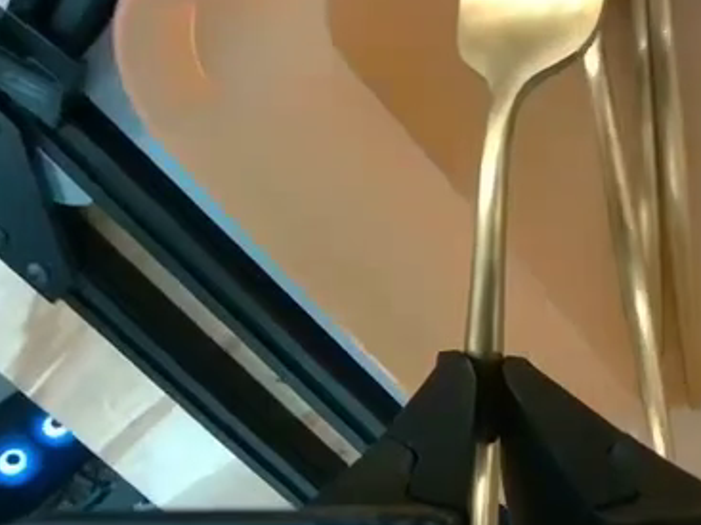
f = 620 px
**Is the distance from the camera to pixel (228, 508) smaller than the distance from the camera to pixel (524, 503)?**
No

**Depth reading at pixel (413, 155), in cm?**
17.9 centimeters

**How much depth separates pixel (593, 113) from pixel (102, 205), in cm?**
6.7 centimeters

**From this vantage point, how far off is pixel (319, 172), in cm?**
19.4 centimeters

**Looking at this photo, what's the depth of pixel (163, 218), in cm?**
21.3 centimeters

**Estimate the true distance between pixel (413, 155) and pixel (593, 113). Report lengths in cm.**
5.2 centimeters

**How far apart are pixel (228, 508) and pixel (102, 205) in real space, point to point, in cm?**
17.4 centimeters

